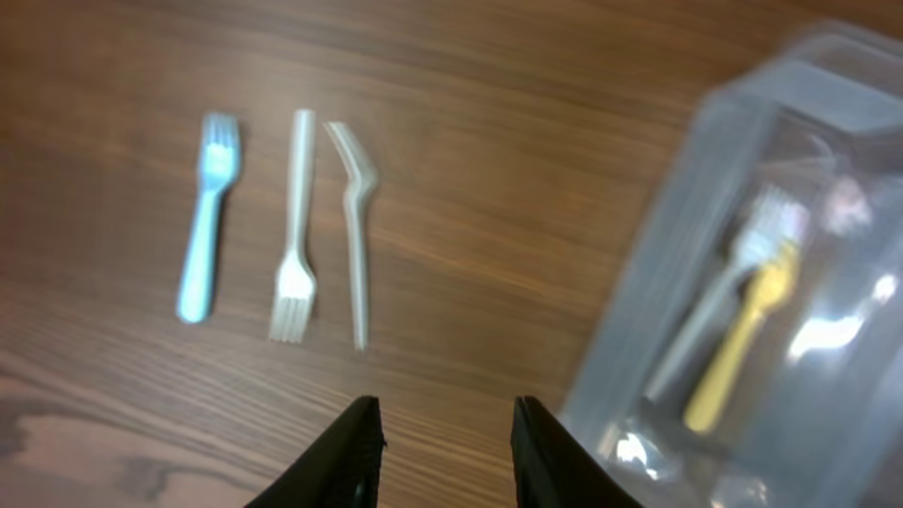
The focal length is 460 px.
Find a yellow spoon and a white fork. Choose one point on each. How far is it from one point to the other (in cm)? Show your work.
Yellow spoon: at (772, 282), depth ≈ 32.7 cm
White fork: at (297, 282), depth ≈ 34.5 cm
Difference in the image plane ≈ 34.8 cm
Depth difference = 34.5 - 32.7 = 1.8 cm
Straight-line distance = √(difference in the image plane² + depth difference²) = √(34.8² + 1.8²) = 34.8 cm
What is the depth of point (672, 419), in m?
0.36
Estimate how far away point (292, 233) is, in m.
0.34
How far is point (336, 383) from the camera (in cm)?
36.0
